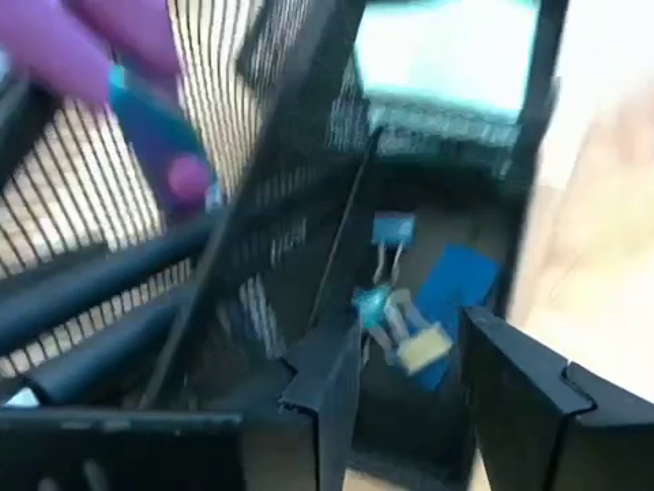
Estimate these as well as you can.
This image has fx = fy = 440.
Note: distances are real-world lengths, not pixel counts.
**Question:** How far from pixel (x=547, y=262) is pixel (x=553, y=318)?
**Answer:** 2.0 cm

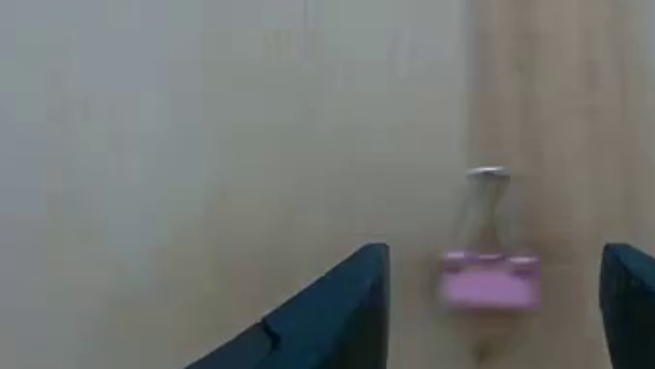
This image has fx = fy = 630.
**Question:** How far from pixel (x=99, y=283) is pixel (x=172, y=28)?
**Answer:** 4.8 cm

